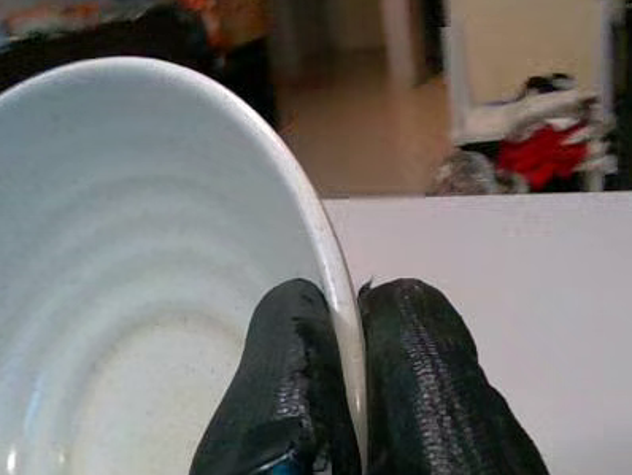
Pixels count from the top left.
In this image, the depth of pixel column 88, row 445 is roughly 6.1 inches.
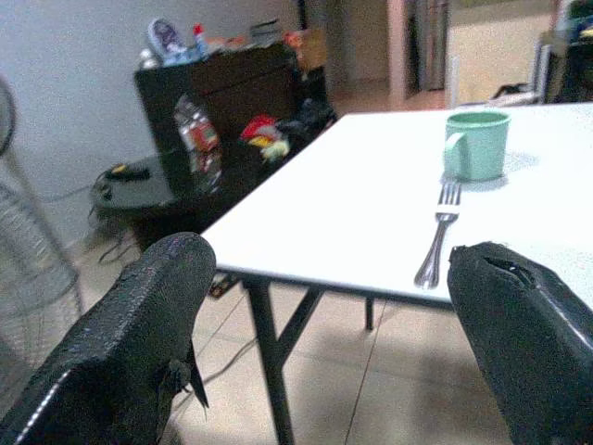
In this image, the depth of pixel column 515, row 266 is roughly 2.9 inches.
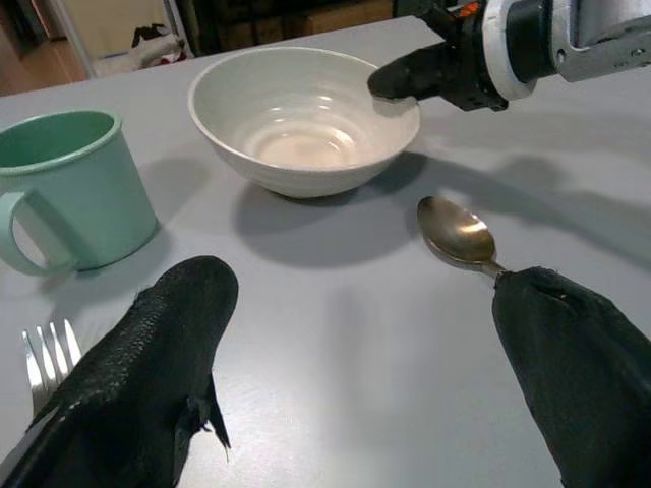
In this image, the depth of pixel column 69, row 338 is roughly 9.1 inches.
